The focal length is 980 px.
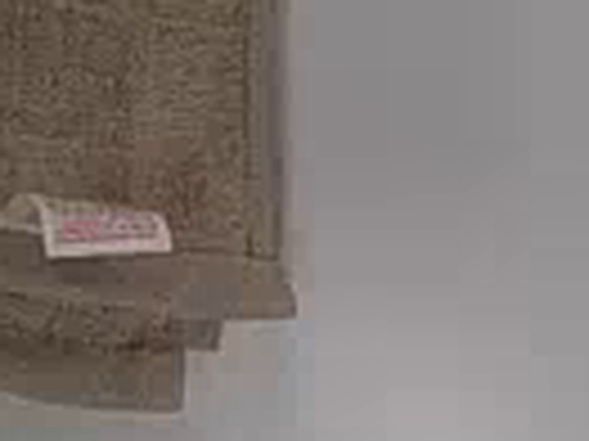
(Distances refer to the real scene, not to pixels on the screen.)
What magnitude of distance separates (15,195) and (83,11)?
4.5cm

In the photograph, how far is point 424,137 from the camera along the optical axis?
0.28 metres

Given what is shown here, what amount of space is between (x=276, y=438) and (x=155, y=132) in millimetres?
84

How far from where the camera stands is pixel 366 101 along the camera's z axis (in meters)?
0.27

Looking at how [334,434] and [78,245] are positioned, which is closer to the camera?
[78,245]

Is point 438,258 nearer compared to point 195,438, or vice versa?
point 195,438

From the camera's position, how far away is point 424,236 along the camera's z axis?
27.3 cm

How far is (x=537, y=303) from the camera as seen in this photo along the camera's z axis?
28.9 cm

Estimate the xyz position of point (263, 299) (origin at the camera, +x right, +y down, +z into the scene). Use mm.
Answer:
(-8, 19, 229)

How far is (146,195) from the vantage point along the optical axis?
0.22 meters

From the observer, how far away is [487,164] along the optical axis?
284 millimetres

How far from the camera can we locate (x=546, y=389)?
0.946 ft

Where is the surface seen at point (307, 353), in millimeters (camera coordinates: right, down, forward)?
(3, 35, 254)

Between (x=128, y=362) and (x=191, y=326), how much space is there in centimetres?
1.9

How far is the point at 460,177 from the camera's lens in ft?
0.92

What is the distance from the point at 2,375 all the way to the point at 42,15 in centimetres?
7.9

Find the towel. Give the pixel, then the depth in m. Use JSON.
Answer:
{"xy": [2, 29], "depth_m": 0.210}
